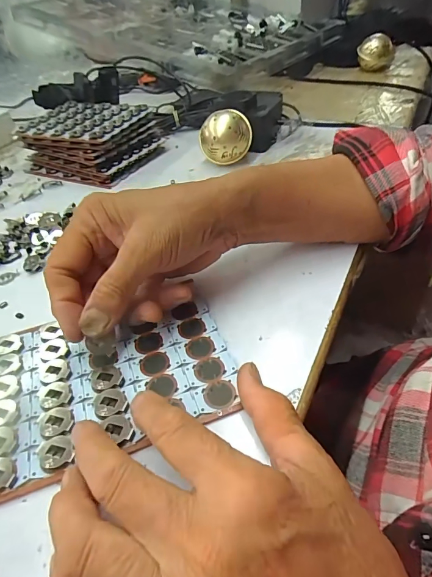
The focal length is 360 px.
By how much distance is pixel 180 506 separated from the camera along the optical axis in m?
0.136

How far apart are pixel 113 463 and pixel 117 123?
39.4 cm

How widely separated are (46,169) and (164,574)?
1.523ft

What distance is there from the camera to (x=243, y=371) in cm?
20.3

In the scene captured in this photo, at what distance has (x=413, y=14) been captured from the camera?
1.008 meters

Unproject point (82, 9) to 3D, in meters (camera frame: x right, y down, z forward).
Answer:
(-0.277, -0.577, 0.754)

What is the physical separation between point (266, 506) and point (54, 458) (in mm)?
117

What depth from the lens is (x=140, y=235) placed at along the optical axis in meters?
0.209

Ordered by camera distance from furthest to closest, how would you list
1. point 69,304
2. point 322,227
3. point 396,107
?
point 396,107, point 322,227, point 69,304

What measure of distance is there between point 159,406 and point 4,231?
0.285 meters

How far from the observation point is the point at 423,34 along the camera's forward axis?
1.036 metres

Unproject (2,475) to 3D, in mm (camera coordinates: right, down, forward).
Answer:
(-106, 93, 181)

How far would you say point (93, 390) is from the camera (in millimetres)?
218

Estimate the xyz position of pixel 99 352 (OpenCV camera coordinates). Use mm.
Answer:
(-72, 39, 223)

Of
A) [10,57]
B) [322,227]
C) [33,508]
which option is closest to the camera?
[33,508]

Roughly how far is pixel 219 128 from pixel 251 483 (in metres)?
0.363

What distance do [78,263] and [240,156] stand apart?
26.0 centimetres

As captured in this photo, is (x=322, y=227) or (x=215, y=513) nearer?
(x=215, y=513)

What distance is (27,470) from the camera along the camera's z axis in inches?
7.34

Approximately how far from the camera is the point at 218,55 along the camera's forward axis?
1.873ft

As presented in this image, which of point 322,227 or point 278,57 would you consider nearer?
point 322,227

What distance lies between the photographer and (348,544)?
0.441 feet
